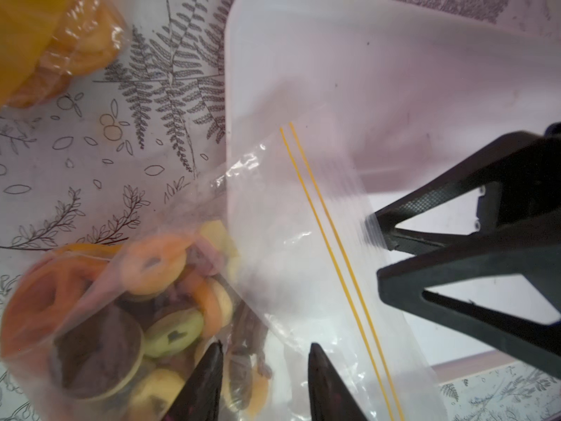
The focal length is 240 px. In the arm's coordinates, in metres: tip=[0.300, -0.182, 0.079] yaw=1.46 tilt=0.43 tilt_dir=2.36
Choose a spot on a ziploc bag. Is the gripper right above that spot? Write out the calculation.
Ziploc bag: pixel (17, 47)
Where the gripper would land: (240, 285)
Offset right in the picture ≈ -0.091 m
Offset up in the picture ≈ 0.114 m
Picture right, in the arm's axes = (cos(yaw), sin(yaw)) = (cos(1.46), sin(1.46)) = (0.111, 0.994)
Picture up, in the arm's axes = (-sin(yaw), cos(yaw)) = (-0.994, 0.111)
Move = offset right × picture right + offset up × picture up = -0.091 × (0.111, 0.994) + 0.114 × (-0.994, 0.111) = (-0.123, -0.078) m
Goal = tip + move = (0.300, -0.182) + (-0.123, -0.078) = (0.177, -0.260) m
Length of the move = √((-0.123)² + (-0.078)²) = 0.146 m
Lined up (within 0.02 m)? 0.146 ≥ 0.02, so no
